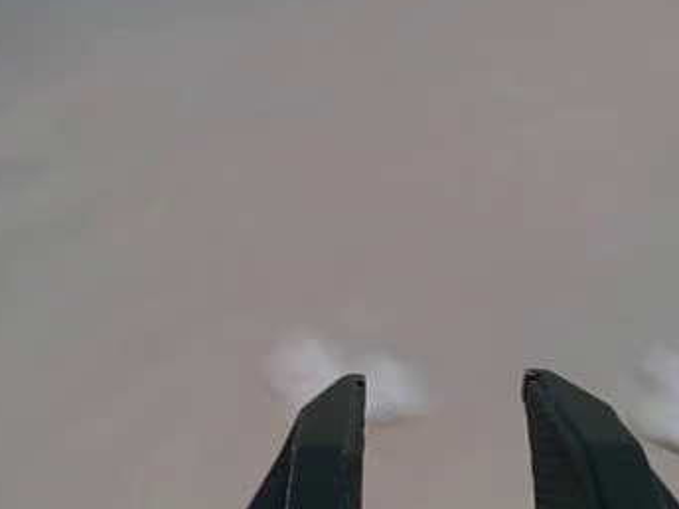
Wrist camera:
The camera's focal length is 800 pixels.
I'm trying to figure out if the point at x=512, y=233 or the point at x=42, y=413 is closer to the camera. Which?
The point at x=42, y=413
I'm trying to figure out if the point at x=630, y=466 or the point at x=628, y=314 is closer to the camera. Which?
The point at x=630, y=466
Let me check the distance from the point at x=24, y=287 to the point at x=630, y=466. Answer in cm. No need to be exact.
44 cm
